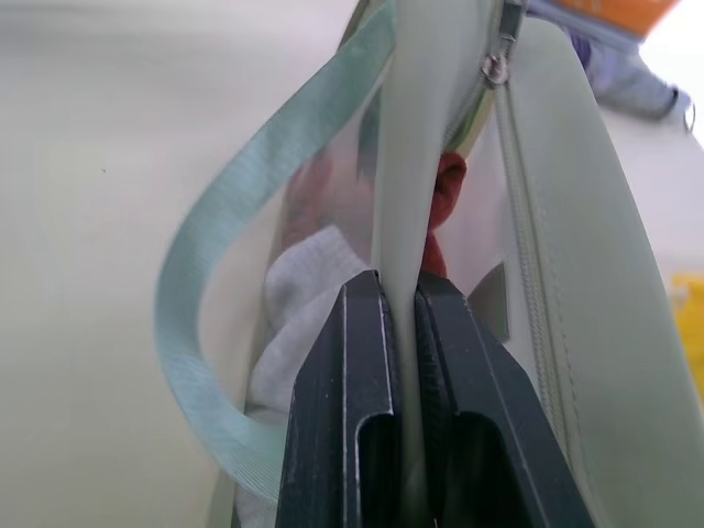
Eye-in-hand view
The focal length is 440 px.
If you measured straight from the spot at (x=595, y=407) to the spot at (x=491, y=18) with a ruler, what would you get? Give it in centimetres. about 9.3 cm
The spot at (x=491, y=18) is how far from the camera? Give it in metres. about 0.108 m
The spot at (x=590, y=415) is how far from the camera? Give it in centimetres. about 8.1 cm
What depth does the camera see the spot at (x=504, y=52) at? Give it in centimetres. about 11.3 cm
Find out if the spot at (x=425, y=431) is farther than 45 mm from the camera yes
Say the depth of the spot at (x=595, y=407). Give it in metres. about 0.081 m
